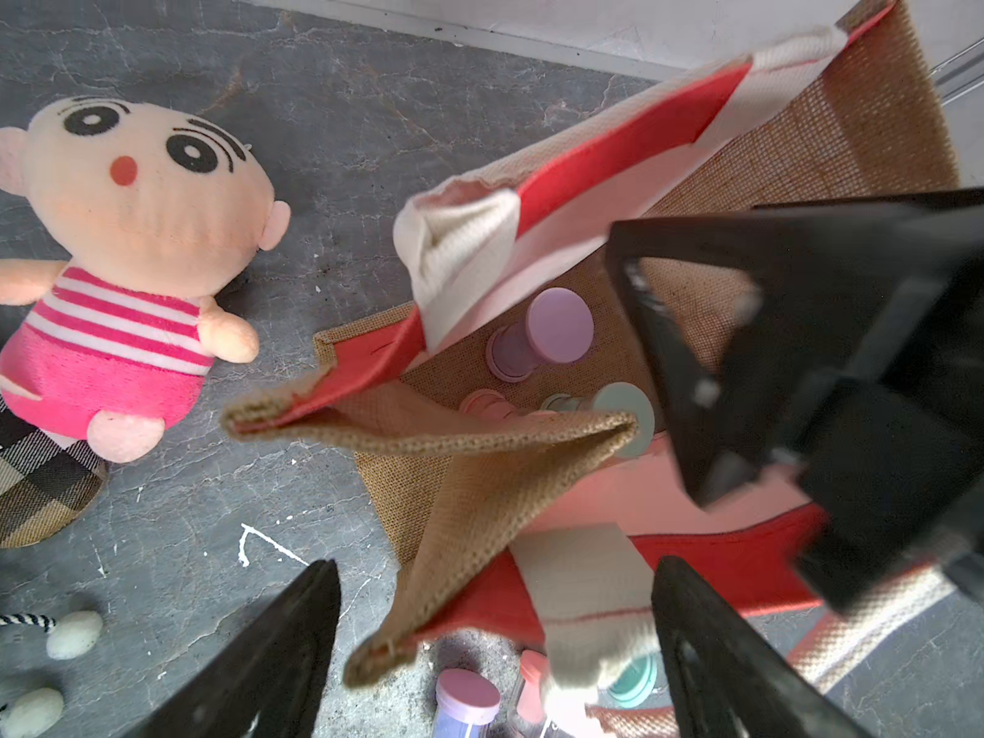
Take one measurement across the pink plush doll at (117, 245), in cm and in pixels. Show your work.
Physical size ≈ 16.8 cm
Edge pixels: (72, 438), (151, 104)
Apparent size = √((151 - 72)² + (438 - 104)²) = 343 px
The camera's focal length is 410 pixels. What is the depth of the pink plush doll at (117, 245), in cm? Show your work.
Distance from the camera = focal length × physical size / apparent size = 410 × 16.8 / 343 = 20.1 cm
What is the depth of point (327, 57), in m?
0.332
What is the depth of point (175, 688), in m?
0.250
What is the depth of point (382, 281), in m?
0.320
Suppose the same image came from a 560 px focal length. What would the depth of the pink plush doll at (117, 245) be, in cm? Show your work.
Distance from the camera = focal length × physical size / apparent size = 560 × 16.8 / 343 = 27.4 cm
